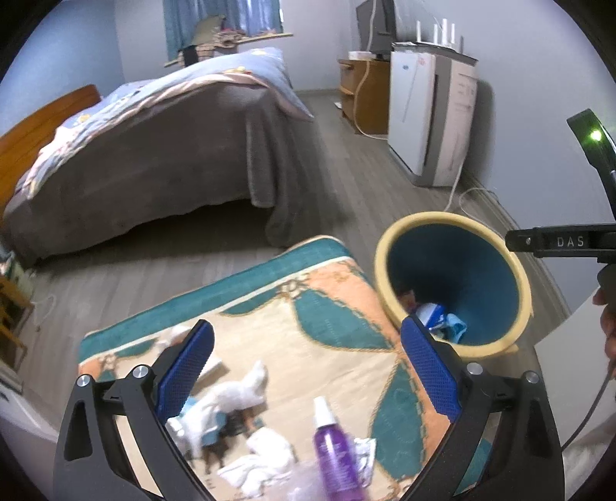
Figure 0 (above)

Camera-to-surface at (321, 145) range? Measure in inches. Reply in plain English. The surface at (321, 145) sits about 48.2 inches away.
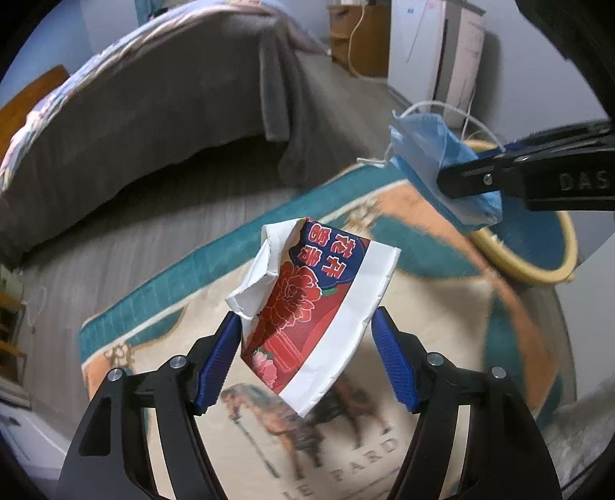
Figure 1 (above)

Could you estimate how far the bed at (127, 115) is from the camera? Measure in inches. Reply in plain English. About 15.0 inches from the camera.
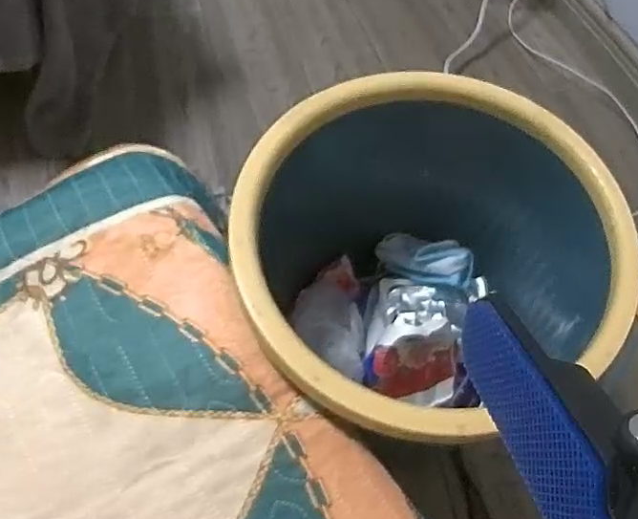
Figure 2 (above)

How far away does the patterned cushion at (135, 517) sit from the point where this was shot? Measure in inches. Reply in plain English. I'd say 10.7 inches.
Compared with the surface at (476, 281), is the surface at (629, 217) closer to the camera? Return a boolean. True
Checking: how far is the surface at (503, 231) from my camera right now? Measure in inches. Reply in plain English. About 18.7 inches.
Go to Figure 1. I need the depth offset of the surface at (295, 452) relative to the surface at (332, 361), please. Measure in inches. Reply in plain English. 1.9 inches.
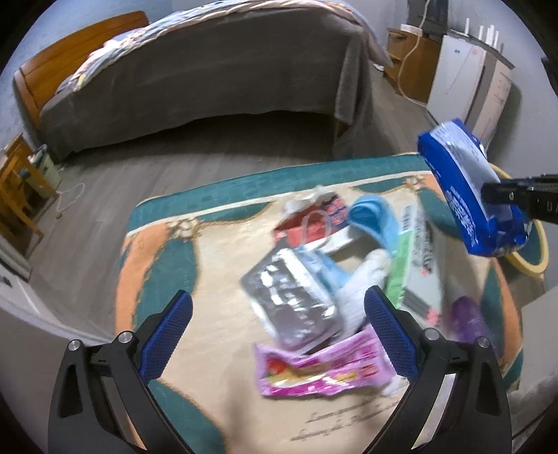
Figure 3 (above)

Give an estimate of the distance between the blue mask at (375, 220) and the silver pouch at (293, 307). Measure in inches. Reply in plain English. 4.3 inches
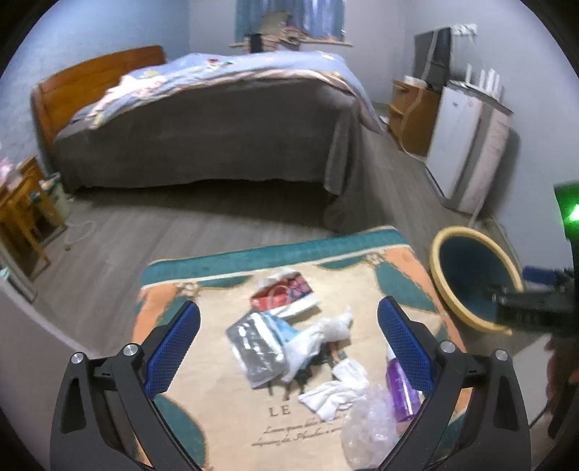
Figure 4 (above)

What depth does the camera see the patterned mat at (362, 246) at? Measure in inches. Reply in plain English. 15.3 inches or so.
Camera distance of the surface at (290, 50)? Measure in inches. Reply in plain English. I'd estimate 83.5 inches.
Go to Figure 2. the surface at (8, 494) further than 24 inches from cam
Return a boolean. False
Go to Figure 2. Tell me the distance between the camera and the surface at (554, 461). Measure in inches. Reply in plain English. It's roughly 3.3 inches from the lens.
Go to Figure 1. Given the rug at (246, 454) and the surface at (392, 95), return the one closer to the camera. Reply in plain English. The rug at (246, 454) is nearer the lens.
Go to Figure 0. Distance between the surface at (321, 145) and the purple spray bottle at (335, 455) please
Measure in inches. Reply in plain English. Just about 52.3 inches.
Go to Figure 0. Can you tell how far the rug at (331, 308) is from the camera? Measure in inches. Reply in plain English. Its depth is about 11.6 inches.
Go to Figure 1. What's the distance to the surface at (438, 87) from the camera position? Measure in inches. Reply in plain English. The camera is 24.3 inches from the surface at (438, 87).
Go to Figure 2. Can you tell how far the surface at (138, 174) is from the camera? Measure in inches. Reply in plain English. About 14.8 inches from the camera.
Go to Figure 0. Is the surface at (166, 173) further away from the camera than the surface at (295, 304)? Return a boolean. True
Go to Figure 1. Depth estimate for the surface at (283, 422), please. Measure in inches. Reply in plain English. Roughly 6.5 inches.
